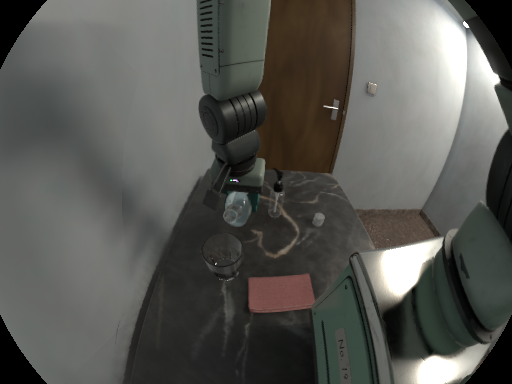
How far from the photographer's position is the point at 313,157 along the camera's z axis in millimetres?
1274

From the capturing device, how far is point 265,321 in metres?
0.271

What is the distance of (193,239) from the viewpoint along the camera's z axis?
434mm

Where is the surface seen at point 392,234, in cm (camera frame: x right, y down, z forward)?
(145.2, 45.2, 137.6)

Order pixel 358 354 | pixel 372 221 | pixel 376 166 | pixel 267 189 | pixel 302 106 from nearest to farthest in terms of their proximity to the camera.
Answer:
pixel 358 354
pixel 267 189
pixel 302 106
pixel 376 166
pixel 372 221

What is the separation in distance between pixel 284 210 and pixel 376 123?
3.874ft

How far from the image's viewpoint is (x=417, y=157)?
117.7 cm

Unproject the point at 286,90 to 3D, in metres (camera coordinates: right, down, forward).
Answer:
(0.203, -0.676, 0.990)

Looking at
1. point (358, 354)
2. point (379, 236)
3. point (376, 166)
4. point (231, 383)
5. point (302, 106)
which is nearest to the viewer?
point (358, 354)

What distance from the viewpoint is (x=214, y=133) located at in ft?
0.683

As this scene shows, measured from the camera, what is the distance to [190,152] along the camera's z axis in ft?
2.070

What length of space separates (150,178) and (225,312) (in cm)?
35.4

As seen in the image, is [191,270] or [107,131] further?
[191,270]

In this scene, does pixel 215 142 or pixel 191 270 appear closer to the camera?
pixel 215 142

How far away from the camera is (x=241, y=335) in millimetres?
244

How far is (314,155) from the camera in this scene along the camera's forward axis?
1264 millimetres

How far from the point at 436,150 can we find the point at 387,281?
219.3cm

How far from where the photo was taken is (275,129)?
1.158 meters

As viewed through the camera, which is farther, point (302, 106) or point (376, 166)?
point (376, 166)

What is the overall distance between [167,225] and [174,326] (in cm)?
30.2

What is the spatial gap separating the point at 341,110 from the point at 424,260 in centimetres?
121.7

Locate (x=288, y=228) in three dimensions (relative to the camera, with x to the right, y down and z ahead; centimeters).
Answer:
(9.4, 10.6, 48.4)

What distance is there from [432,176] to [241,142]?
2418 mm
